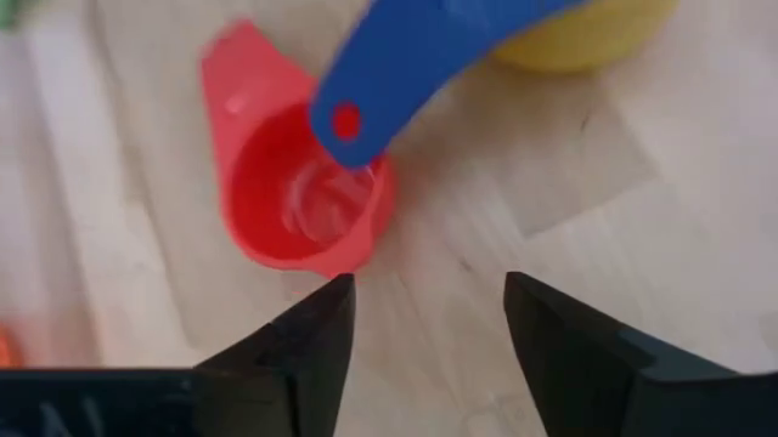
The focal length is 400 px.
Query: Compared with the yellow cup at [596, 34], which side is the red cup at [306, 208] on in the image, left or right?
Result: left
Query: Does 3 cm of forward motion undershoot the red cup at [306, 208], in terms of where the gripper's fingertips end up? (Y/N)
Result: Y
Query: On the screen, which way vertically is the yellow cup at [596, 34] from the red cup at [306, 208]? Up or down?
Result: up
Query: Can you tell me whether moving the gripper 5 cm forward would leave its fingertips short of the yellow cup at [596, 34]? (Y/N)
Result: N
